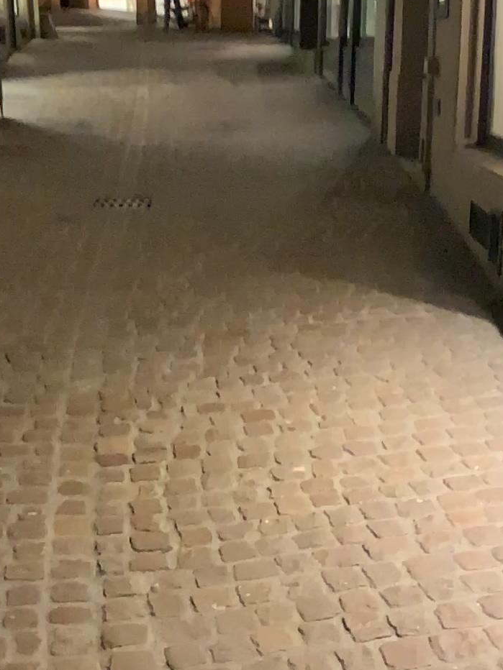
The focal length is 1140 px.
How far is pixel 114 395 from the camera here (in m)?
3.71

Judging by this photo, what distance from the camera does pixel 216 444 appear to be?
331 centimetres

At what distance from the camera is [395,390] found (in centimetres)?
368

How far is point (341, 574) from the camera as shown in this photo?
102 inches

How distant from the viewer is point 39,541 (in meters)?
2.74

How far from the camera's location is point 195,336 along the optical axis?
4.29m

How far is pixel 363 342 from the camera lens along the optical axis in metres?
4.18

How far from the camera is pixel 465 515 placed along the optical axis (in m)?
2.83

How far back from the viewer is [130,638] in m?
2.35
